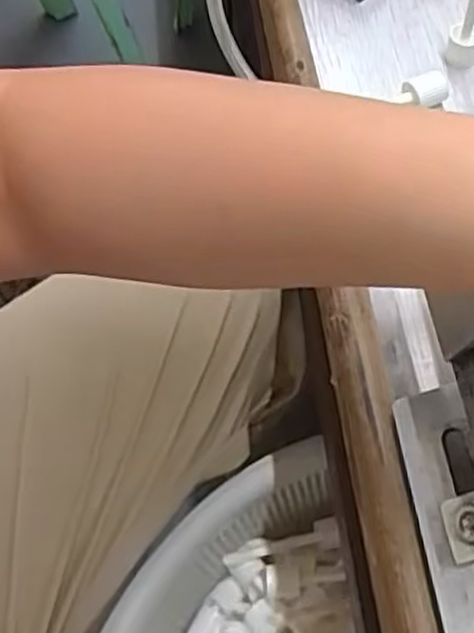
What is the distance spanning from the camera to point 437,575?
0.910ft

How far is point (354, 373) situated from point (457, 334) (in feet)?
0.238

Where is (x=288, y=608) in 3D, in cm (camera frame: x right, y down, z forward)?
(3.6, 16.9, 48.8)

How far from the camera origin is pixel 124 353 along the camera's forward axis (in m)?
0.405

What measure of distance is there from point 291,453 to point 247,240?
0.305m

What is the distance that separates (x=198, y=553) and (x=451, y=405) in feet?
0.826

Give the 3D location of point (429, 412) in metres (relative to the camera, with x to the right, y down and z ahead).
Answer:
(0.077, 0.037, 0.294)

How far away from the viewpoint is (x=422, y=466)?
29.0 centimetres

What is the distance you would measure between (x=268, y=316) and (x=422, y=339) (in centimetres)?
12.2

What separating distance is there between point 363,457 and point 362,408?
0.018 metres

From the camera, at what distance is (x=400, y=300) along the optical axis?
1.087 ft

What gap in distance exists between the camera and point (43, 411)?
0.404 metres

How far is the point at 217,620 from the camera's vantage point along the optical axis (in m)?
0.491

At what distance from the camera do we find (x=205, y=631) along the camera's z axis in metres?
0.493

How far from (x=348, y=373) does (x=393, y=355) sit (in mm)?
25

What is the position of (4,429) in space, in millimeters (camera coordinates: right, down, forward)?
(-110, 50, 405)

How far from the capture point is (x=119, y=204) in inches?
8.27

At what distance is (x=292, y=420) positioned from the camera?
0.511 m
